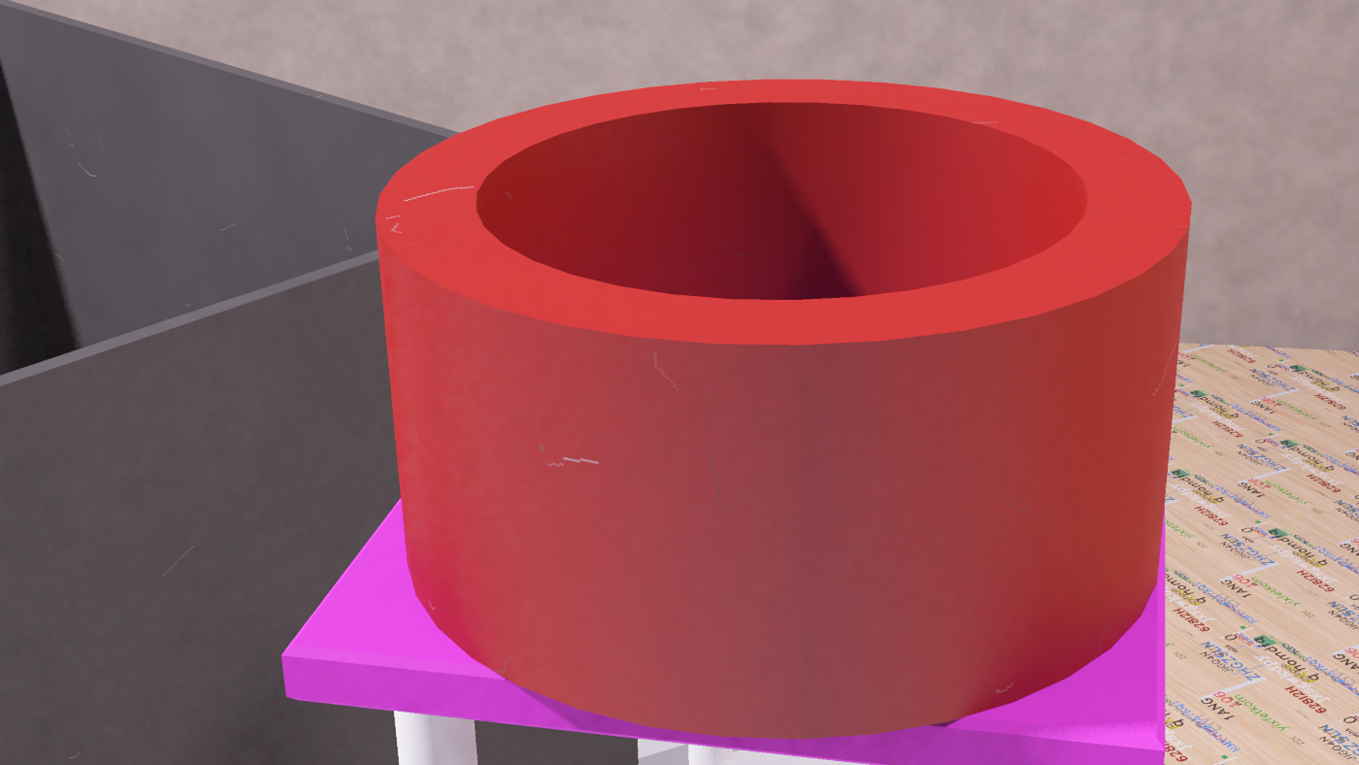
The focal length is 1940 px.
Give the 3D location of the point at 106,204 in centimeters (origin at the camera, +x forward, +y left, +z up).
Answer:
(83.5, 24.6, 7.6)

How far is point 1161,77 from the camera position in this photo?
283.4cm

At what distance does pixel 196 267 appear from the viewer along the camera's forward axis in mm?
797

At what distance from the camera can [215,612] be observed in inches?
21.21

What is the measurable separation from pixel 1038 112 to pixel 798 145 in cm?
3.4

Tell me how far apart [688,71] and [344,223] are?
90.26 inches

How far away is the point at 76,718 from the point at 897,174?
32.7 centimetres

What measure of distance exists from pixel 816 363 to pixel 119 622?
363 mm

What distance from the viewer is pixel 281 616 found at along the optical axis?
21.90 inches

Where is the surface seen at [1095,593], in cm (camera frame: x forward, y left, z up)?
(22.7, -4.8, -2.5)

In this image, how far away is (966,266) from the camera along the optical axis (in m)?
0.28

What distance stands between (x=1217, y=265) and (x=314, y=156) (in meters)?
2.42

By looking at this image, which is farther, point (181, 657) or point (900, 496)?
point (181, 657)

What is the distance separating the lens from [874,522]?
0.21m

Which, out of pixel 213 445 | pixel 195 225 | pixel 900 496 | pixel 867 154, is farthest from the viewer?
pixel 195 225

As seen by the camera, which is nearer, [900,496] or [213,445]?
[900,496]

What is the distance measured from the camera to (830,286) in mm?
288

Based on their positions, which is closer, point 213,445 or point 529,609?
point 529,609

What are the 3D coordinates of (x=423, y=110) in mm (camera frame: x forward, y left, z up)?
(3066, 404, 430)

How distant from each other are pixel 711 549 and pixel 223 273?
607 mm

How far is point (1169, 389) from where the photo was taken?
0.762 feet

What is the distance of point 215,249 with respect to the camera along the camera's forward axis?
30.76 inches

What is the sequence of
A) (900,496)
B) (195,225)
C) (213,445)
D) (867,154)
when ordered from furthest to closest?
(195,225)
(213,445)
(867,154)
(900,496)
